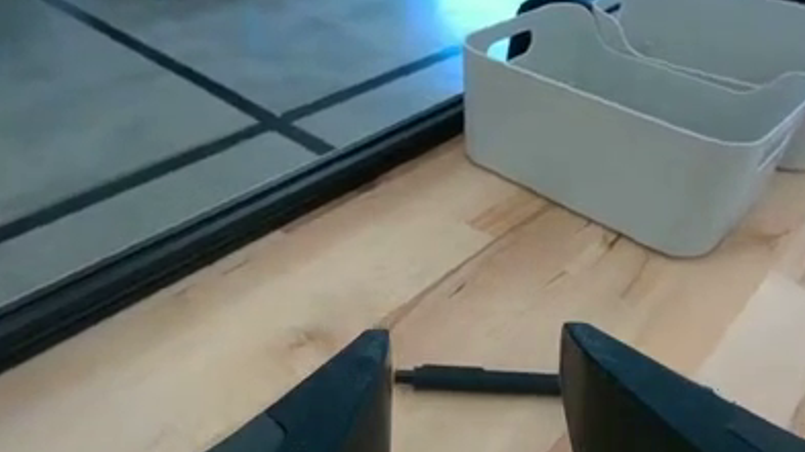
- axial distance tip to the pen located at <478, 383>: 0.162 m.
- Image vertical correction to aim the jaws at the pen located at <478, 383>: Down.
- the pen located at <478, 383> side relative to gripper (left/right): Right.
